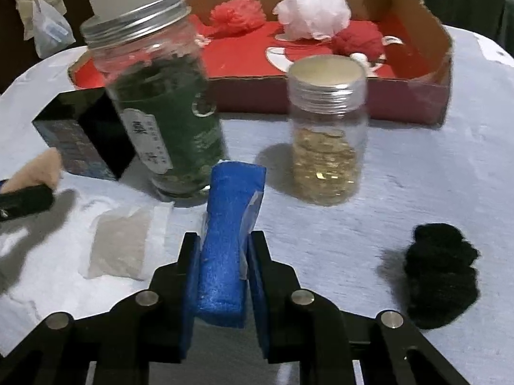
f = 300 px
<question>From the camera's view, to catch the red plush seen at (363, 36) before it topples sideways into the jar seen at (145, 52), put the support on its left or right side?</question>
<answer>left</answer>
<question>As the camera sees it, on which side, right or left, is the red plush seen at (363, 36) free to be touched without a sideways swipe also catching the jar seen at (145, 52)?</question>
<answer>right</answer>
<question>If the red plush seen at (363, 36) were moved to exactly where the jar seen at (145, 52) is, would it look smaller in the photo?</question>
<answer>no</answer>
